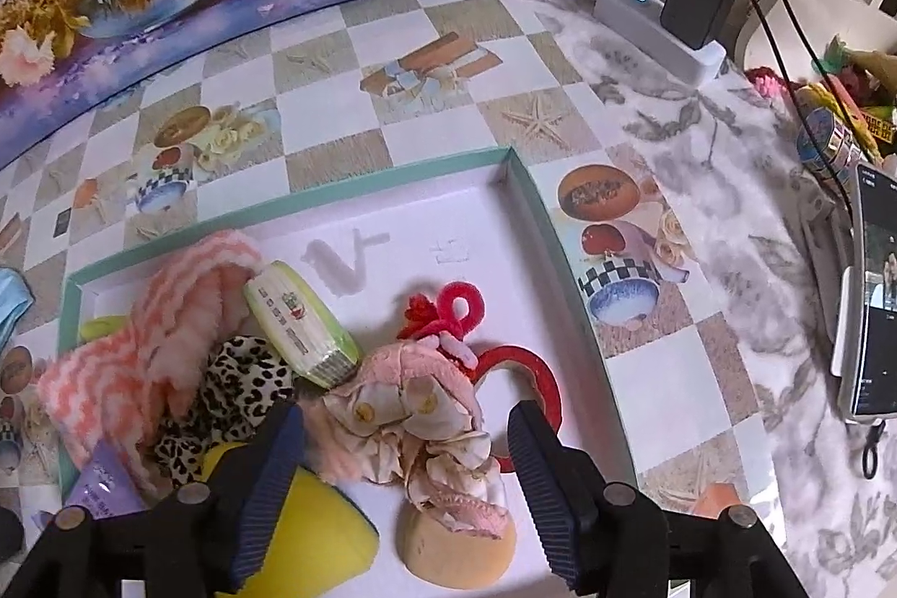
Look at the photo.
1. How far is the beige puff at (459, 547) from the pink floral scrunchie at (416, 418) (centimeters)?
6.6
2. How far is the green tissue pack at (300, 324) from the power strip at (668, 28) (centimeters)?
34.3
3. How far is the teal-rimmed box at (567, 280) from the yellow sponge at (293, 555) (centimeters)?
17.0
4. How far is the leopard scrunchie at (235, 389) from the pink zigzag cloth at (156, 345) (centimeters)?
4.7
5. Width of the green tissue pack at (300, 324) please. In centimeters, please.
2.6
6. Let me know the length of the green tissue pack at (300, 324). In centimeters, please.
5.6
